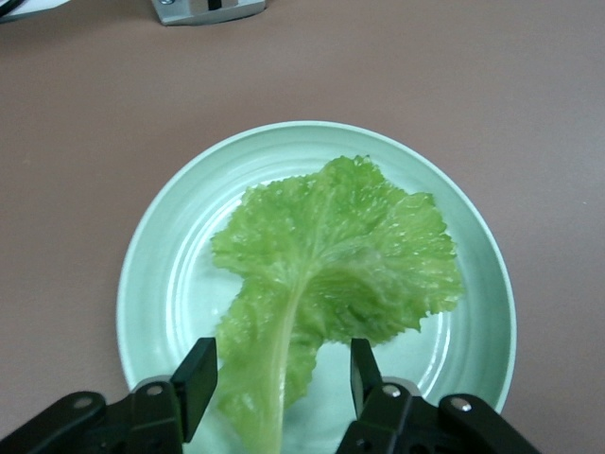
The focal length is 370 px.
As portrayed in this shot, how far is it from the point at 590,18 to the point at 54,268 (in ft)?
1.570

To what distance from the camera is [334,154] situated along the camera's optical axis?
0.738 feet

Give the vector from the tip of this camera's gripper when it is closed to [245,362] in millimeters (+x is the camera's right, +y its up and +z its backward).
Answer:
(-17, 1, -5)

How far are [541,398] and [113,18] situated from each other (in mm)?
371

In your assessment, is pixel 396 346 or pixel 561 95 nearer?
pixel 396 346

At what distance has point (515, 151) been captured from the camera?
26.8 cm

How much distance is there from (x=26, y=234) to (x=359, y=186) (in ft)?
0.605

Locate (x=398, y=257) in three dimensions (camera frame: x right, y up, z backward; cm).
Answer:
(4.9, -1.4, -19.2)

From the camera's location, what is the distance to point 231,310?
182 millimetres

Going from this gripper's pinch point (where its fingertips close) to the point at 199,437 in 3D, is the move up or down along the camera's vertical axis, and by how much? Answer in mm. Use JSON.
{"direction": "down", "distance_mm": 26}

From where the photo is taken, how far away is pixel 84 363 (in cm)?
17.9

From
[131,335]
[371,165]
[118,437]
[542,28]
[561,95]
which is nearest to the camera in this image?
[118,437]

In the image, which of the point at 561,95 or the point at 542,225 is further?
the point at 561,95

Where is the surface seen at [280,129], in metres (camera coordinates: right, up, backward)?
(-0.015, 0.059, -0.213)

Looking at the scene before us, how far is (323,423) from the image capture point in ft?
0.564

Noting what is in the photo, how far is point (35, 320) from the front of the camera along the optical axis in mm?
183

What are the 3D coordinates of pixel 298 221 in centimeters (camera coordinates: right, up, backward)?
(-0.4, 0.5, -20.1)

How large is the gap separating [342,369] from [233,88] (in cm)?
19.5

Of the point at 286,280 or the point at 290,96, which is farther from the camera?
the point at 290,96

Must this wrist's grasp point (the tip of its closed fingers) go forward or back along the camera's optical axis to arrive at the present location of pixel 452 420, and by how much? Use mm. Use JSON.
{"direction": "back", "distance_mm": 64}

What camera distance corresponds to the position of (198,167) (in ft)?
0.649

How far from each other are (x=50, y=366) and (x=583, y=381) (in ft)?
0.941

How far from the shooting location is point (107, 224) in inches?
8.09

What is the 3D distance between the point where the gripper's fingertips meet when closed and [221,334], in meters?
0.035

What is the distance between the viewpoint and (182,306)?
18.2 cm

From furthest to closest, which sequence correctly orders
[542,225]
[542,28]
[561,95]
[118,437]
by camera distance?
1. [542,28]
2. [561,95]
3. [542,225]
4. [118,437]

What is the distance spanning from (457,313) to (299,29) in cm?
23.6
